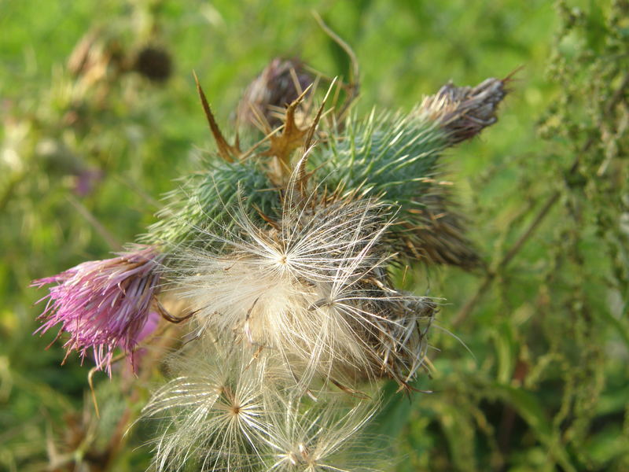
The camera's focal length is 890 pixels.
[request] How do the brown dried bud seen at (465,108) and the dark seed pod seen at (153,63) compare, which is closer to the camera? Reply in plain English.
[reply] It's the brown dried bud.
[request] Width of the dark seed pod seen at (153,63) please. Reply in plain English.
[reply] Approximately 1.6 cm.
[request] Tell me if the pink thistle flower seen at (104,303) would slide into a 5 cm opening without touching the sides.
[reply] Yes
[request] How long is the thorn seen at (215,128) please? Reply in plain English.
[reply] About 2.0 cm.
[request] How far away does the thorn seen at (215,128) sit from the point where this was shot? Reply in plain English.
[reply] The thorn seen at (215,128) sits about 17.8 cm away.
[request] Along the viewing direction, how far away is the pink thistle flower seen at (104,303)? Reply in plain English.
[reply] Maybe 17.3 cm.
